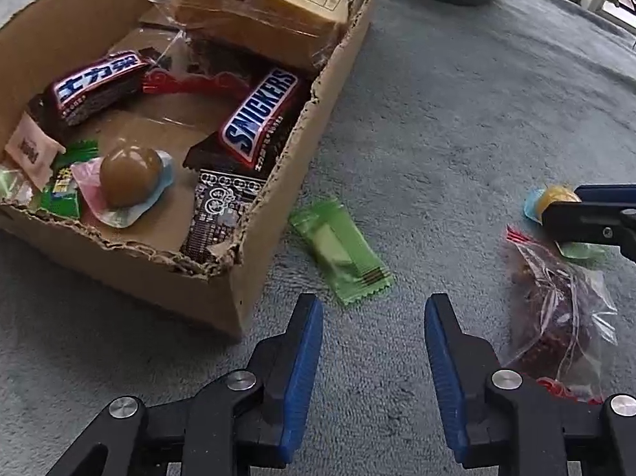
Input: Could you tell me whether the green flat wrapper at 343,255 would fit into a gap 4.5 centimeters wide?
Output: yep
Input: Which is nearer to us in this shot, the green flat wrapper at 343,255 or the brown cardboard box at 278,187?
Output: the brown cardboard box
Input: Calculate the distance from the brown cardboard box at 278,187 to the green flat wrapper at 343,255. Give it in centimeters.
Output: 6.2 centimeters
